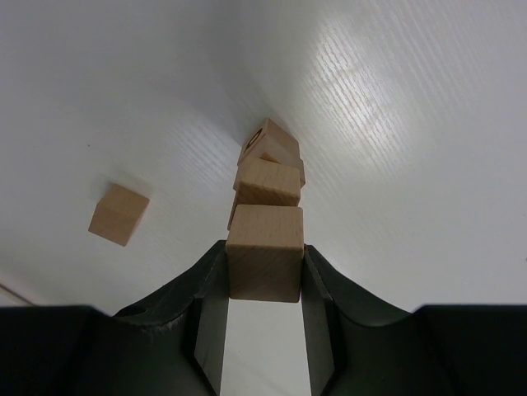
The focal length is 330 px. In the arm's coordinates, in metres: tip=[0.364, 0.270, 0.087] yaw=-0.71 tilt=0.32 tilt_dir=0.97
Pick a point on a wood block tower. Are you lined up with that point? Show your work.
Wood block tower: pixel (264, 247)
Where the gripper would land: (263, 249)
Gap right in the image ≈ 0.001 m
Gap up in the image ≈ 0.016 m
Image right, in the arm's axes = (cos(yaw), sin(yaw)) = (cos(-0.71), sin(-0.71)) = (0.758, -0.652)
Image up, in the arm's axes = (-sin(yaw), cos(yaw)) = (0.652, 0.758)
Move = gap right × image right + gap up × image up = 0.001 × (0.758, -0.652) + 0.016 × (0.652, 0.758) = (0.011, 0.011) m
New position = tip + move = (0.364, 0.270) + (0.011, 0.011) = (0.375, 0.281) m
Length of the move = √(0.011² + 0.011²) = 0.016 m
Lined up (within 0.02 m)? 0.016 < 0.02, so yes
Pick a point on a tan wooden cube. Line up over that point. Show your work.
Tan wooden cube: pixel (266, 183)
Where the gripper would land: (263, 249)
Gap right in the image ≈ 0.001 m
Gap up in the image ≈ 0.025 m
Image right, in the arm's axes = (cos(yaw), sin(yaw)) = (cos(-0.71), sin(-0.71)) = (0.758, -0.652)
Image up, in the arm's axes = (-sin(yaw), cos(yaw)) = (0.652, 0.758)
Move = gap right × image right + gap up × image up = 0.001 × (0.758, -0.652) + 0.025 × (0.652, 0.758) = (0.017, 0.018) m
New position = tip + move = (0.364, 0.270) + (0.017, 0.018) = (0.381, 0.288) m
Length of the move = √(0.017² + 0.018²) = 0.025 m
Lined up already (within 0.02 m)? 0.025 ≥ 0.02, so no
